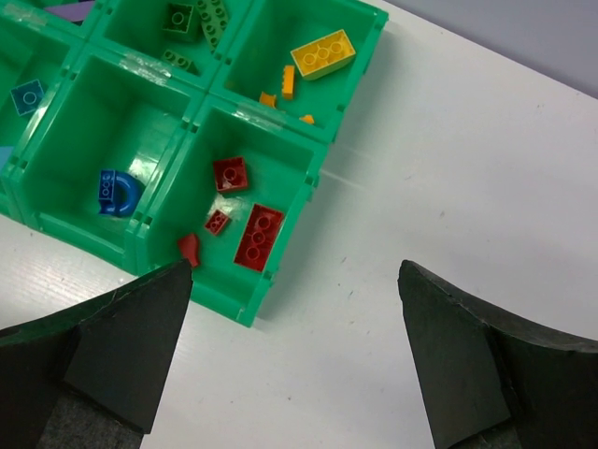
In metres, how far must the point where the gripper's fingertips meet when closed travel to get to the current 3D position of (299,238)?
0.246

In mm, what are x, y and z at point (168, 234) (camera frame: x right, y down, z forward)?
(-131, 11, 349)

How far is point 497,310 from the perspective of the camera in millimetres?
91

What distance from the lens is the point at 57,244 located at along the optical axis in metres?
0.387

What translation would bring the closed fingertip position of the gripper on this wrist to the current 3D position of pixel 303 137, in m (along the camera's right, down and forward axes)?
(0.002, -0.095, 0.178)

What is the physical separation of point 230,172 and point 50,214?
176 mm

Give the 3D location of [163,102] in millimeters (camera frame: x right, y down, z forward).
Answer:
(-145, -122, 371)

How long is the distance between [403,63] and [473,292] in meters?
0.270

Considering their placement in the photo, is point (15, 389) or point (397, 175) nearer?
point (15, 389)

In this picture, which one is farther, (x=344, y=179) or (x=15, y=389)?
(x=344, y=179)

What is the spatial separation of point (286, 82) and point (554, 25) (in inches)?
11.01

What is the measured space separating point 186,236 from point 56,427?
0.311 m

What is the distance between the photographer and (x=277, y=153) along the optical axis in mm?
373

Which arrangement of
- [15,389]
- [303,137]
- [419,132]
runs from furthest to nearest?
1. [419,132]
2. [303,137]
3. [15,389]

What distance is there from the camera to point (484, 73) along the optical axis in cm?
42.5

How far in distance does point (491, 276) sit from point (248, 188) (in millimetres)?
281

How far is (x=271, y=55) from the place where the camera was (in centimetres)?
40.8

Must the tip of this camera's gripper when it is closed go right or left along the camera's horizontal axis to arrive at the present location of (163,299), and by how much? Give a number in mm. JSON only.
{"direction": "left", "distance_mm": 42}

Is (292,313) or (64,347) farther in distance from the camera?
(292,313)

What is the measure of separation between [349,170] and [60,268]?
32.6cm

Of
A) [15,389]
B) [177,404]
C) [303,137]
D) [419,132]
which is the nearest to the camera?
[15,389]

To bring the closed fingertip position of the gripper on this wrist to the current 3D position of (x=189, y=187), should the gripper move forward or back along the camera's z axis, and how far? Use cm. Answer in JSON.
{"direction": "forward", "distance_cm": 19.8}

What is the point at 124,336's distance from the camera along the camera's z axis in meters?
0.097

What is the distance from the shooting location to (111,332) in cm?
9.0

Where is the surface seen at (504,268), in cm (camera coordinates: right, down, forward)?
(21.6, 5.0, 39.8)

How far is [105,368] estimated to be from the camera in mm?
87

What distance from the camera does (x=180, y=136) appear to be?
1.060 ft
